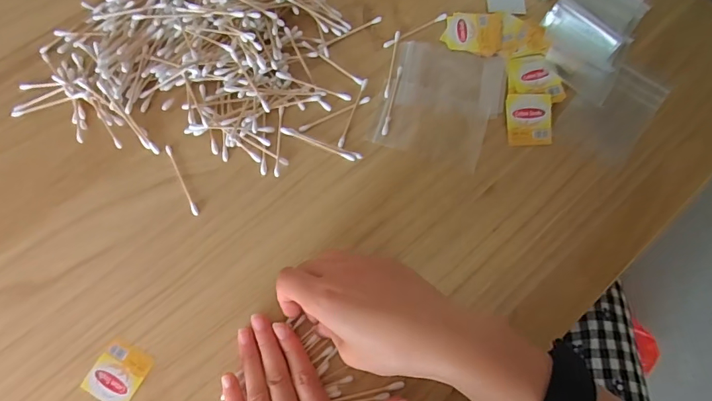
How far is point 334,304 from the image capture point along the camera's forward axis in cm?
28.2

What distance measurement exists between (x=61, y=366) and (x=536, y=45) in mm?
497

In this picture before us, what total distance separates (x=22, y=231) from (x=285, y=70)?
0.856 ft

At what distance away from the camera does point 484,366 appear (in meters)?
0.252

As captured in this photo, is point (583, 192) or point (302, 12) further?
point (302, 12)

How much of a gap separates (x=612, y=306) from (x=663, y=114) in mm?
191

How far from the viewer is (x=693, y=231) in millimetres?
1212

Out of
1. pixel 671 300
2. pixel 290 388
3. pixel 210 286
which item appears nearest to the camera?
pixel 290 388

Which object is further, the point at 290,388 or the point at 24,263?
the point at 24,263

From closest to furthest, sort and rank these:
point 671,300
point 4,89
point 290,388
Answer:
point 290,388 < point 4,89 < point 671,300

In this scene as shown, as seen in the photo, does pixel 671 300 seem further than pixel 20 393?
Yes

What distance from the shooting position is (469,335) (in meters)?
0.262

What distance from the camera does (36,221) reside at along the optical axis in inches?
14.90

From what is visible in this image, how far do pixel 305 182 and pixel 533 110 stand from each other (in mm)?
219

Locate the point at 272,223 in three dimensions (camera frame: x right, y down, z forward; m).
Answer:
(-0.070, 0.019, 0.383)

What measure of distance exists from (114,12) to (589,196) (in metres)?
0.468

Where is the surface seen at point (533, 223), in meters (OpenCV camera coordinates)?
(0.155, 0.020, 0.392)

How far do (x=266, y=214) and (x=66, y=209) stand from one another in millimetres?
168

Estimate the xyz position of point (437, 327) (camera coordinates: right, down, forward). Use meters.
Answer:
(0.048, 0.075, 0.265)

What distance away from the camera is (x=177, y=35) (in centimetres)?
42.5

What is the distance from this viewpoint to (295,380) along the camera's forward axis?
1.075ft

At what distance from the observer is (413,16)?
17.84 inches

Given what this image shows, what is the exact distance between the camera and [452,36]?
0.444m
